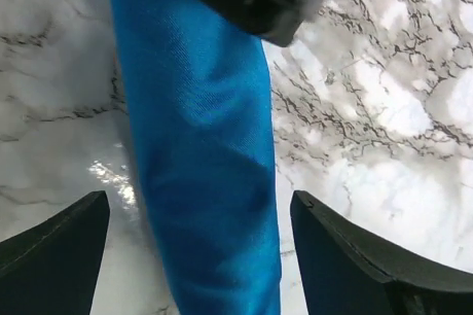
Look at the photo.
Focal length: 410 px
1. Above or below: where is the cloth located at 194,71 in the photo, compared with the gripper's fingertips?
above
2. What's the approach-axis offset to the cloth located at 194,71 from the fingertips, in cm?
3.2
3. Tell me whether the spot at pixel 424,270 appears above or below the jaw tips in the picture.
below
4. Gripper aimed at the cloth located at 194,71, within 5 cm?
yes
